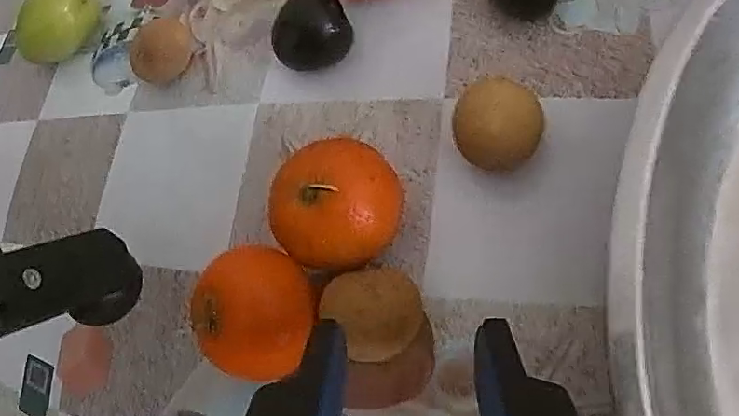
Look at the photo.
Estimate the width of the small brown fruit near (498, 115): is it above 1.2 centimetres?
Options: Yes | No
Yes

Keeping the camera still, which direction would the small brown fruit near (498, 115) have to move to be centred left-to-right in the image? Answer left or right.
Options: right | left
left

